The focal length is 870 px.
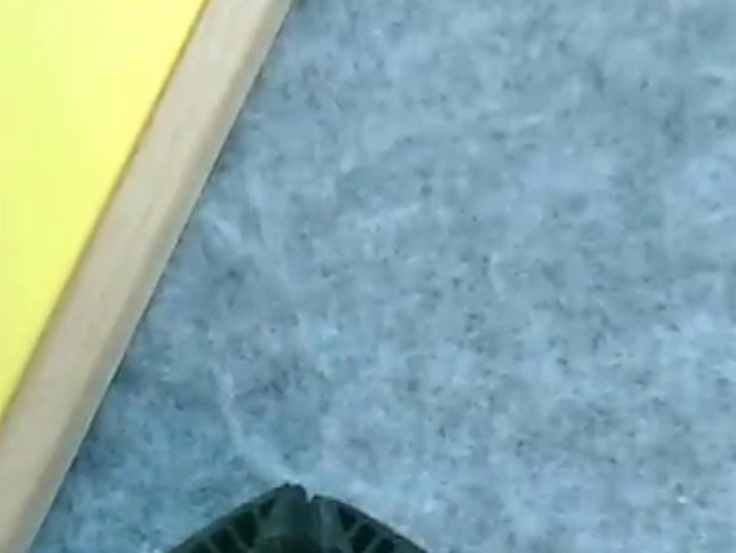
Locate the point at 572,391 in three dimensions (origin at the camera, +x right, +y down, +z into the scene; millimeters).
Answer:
(33, 18, 138)

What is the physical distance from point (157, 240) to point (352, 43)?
48 millimetres

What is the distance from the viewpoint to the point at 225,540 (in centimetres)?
11.1

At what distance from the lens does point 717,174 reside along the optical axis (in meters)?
0.145

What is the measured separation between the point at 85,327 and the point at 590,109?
8.9 centimetres

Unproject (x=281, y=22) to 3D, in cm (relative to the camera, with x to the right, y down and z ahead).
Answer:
(-1.5, -4.3, 15.1)

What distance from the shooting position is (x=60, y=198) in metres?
0.135

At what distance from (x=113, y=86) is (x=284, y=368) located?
51 mm

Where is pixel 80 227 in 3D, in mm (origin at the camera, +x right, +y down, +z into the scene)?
(-44, -7, 134)

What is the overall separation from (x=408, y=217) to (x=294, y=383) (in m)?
0.033

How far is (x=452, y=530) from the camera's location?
133mm

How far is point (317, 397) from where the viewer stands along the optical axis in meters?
0.137

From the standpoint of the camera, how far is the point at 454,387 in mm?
138

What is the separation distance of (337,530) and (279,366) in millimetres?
34

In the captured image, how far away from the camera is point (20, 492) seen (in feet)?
0.414

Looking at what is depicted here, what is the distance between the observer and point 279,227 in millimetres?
144

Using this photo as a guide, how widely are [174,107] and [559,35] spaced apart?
0.065 meters

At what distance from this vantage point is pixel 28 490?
0.126 metres
